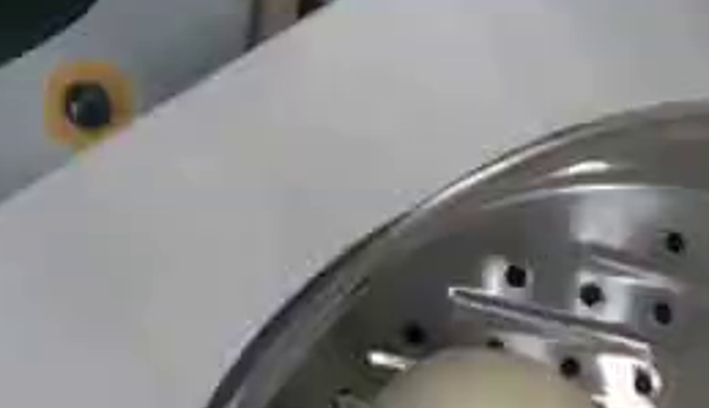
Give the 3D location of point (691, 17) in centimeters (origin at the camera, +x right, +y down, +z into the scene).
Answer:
(17.1, -9.4, 45.0)

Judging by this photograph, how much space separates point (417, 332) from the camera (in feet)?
0.839

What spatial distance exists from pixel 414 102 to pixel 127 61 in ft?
1.688

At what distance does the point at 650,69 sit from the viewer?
0.441m

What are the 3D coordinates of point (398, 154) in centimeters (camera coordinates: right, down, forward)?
(2.1, -2.2, 41.4)

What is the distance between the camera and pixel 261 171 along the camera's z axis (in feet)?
1.321

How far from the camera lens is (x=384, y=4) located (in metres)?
0.425

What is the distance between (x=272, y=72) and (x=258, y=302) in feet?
0.335

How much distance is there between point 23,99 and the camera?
853mm

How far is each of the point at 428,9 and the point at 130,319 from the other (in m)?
0.194

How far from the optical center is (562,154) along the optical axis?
0.203 m

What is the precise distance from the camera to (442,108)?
421mm

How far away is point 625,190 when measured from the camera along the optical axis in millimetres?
269

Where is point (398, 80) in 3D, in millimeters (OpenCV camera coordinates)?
(21, -55, 420)

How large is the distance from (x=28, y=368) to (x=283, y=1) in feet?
2.820

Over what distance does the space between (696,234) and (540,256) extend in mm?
53

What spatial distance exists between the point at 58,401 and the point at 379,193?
162 millimetres

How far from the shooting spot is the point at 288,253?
0.398 meters

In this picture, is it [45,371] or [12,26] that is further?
[12,26]
